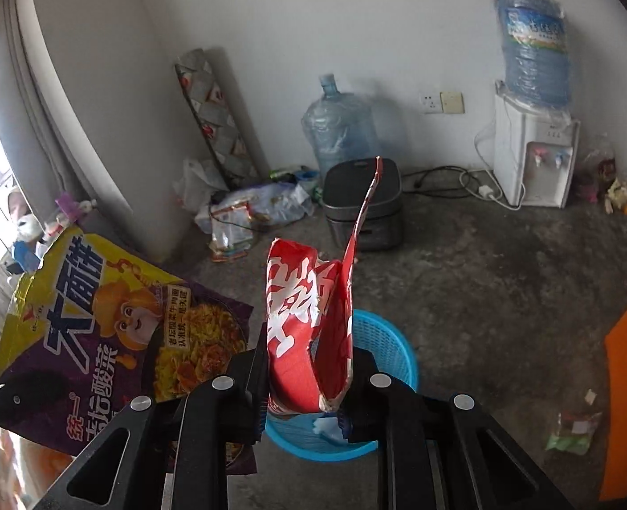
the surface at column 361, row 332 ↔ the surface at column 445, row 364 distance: 25.8cm.
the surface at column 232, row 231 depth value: 106.3cm.
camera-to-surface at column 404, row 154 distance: 112.9cm.
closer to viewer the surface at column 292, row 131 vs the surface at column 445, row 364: The surface at column 445, row 364.
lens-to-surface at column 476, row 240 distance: 79.0cm.
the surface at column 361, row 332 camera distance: 48.5cm.
